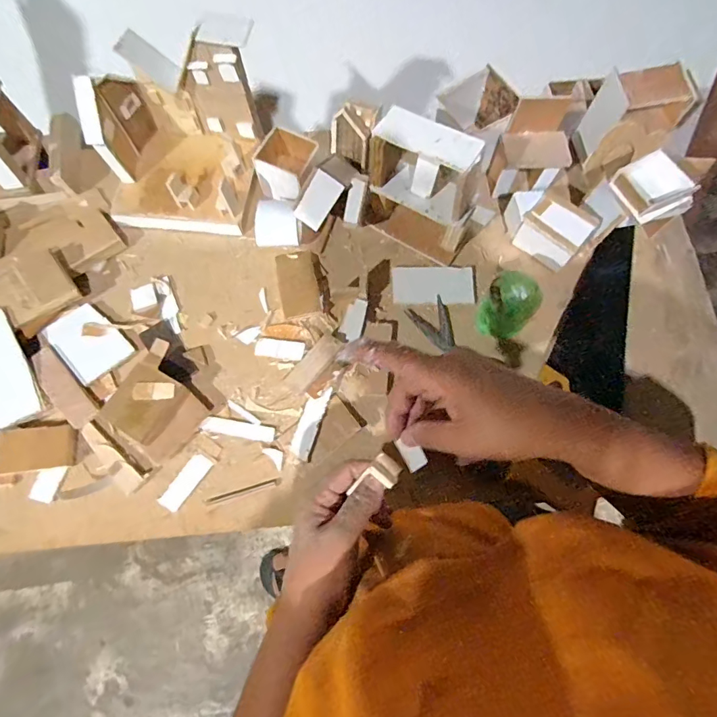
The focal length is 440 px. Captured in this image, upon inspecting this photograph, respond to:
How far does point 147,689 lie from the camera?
1.14 m

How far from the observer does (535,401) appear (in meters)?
0.28

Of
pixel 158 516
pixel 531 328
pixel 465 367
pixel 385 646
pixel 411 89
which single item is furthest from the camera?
pixel 411 89

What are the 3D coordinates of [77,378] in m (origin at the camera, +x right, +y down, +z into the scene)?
(-0.323, 0.023, 0.501)

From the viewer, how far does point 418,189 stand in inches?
19.59

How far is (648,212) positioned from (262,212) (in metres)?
0.44

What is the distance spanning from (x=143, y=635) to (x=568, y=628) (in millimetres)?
1326

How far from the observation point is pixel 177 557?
1219 mm

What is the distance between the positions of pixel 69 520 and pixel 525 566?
45.5 centimetres

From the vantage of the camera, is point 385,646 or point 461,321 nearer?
point 385,646

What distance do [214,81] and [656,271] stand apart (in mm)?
591

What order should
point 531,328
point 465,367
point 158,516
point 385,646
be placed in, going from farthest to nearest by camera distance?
point 531,328, point 158,516, point 465,367, point 385,646

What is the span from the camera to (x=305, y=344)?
1.718 ft

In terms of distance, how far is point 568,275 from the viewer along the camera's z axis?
0.56m

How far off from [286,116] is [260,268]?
55.9cm

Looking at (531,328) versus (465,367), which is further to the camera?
(531,328)

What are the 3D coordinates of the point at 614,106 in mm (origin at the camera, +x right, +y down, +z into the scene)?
(310, -305, 528)

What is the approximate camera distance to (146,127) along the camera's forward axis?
0.62 metres

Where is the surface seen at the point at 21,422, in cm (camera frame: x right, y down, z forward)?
(-37.2, 7.1, 48.2)

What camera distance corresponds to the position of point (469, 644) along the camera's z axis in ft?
0.78

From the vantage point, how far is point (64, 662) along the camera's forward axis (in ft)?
3.73

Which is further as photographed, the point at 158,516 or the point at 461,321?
the point at 461,321

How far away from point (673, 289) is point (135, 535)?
2.255 feet
